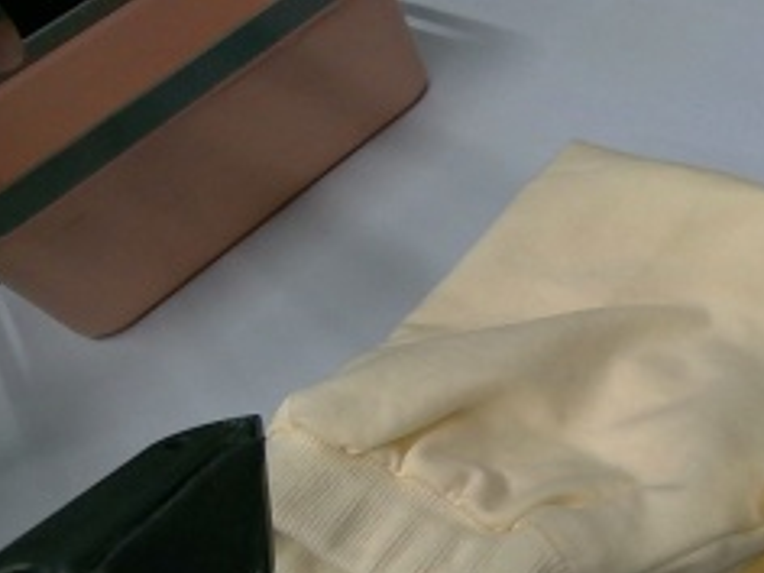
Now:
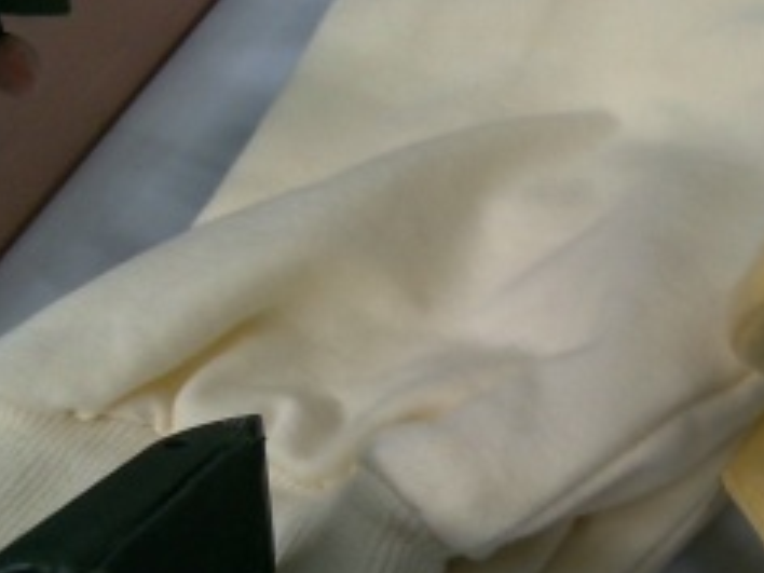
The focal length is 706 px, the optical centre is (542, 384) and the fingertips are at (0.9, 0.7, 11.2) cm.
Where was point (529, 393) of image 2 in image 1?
[637, 506]
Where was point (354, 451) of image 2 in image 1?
[522, 515]
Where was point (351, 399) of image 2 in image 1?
[513, 477]
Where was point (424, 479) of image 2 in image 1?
[574, 544]
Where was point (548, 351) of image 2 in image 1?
[648, 480]
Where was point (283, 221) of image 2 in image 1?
[489, 351]
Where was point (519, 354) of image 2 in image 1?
[625, 475]
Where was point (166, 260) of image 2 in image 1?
[415, 362]
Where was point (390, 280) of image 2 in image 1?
[545, 401]
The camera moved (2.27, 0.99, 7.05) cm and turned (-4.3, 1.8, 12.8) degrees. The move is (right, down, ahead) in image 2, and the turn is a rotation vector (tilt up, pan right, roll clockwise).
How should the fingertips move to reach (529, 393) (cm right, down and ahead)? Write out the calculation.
Match in image 1: (637, 506)
Lens distortion: small
With the camera's turn undone = (637, 506) rotated by (4.3, -1.8, -12.8) degrees = (632, 431)
Parallax in x = 632 - 529 = 103 px
Pixels from centre = 632 - 542 = 90 px
Depth = (focal length * move right - pixels from centre * move ahead) / parallax = (706 * 2.27 - 90 * 7.05) / 103 = (1602.62 - 634.5) / 103 = 968.12 / 103 = 9.4 cm
Right of the camera = (x - centre x) * depth / focal length = (529 - 542) * 9.4 / 706 = -0.2 cm
Down from the camera = (y - centre y) * depth / focal length = (393 - 384) * 9.4 / 706 = 0.1 cm
Offset = (right, down, depth) - fingertips = (-0.2, 0.1, 9.4) - (0.9, 0.7, 11.2) = (-1.1, -0.6, -1.8) cm
Between the fingers? maybe
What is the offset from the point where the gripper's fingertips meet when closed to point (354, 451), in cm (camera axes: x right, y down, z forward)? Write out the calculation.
Match in image 1: (522, 515)
Lens distortion: small
With the camera's turn undone = (522, 515) rotated by (4.3, -1.8, -12.8) degrees = (524, 465)
Parallax in x = 524 - 354 = 170 px
Pixels from centre = 524 - 542 = -18 px
Depth = (focal length * move right - pixels from centre * move ahead) / parallax = (706 * 2.27 - (-18) * 7.05) / 170 = (1602.62 - (-126.9)) / 170 = 1729.52 / 170 = 10.2 cm
Right of the camera = (x - centre x) * depth / focal length = (354 - 542) * 10.2 / 706 = -2.7 cm
Down from the camera = (y - centre y) * depth / focal length = (451 - 384) * 10.2 / 706 = 1.0 cm
Offset = (right, down, depth) - fingertips = (-2.7, 1.0, 10.2) - (0.9, 0.7, 11.2) = (-3.6, 0.3, -1.0) cm
Between the fingers? maybe
